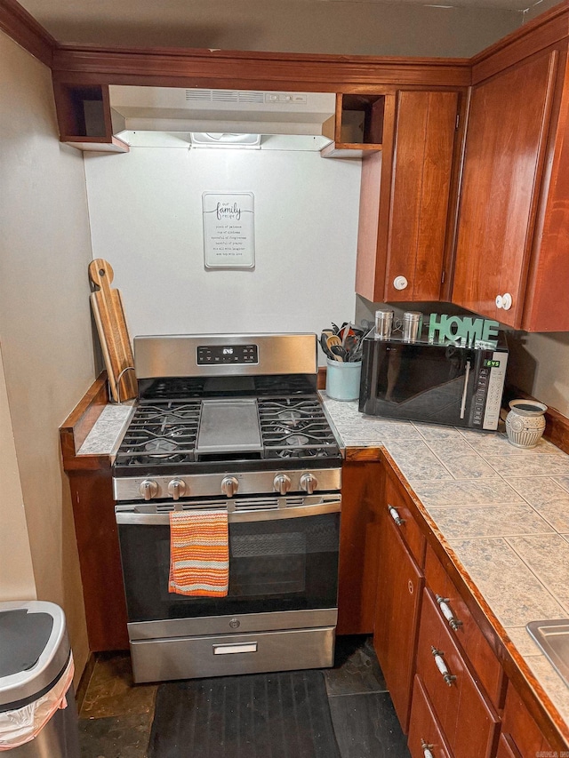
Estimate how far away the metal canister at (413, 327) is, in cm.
185.2
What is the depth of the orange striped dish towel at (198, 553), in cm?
167.5
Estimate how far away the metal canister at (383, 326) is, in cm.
189.0
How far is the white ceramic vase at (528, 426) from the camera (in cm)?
170.1
